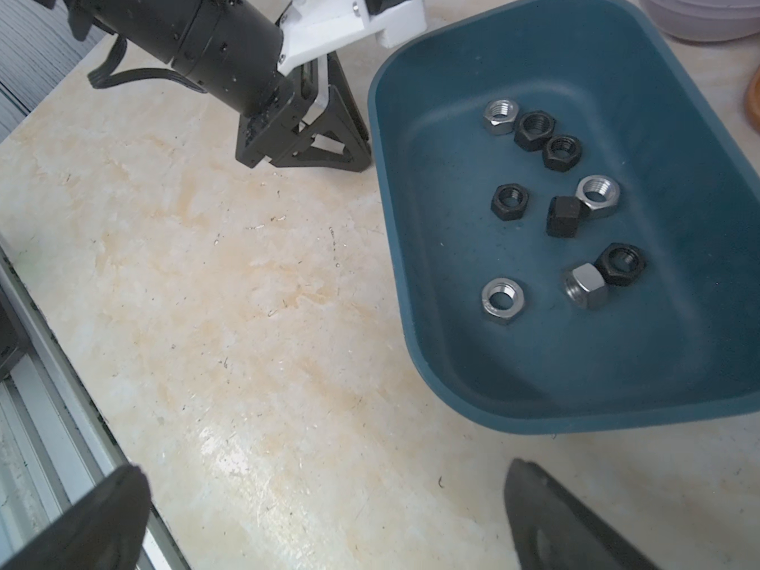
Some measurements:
Which side of the fingers is the nuts on, and how far over?
[1] right by 14.0 cm
[2] left by 14.0 cm
Answer:
1
For the nuts, give the up-or-down offset from the gripper's boresight in the wrist image.
Answer:
Up by 0.7 cm.
Estimate depth: the nuts.
[1] 22.7 cm
[2] 11.6 cm
[3] 5.9 cm
Answer:
1
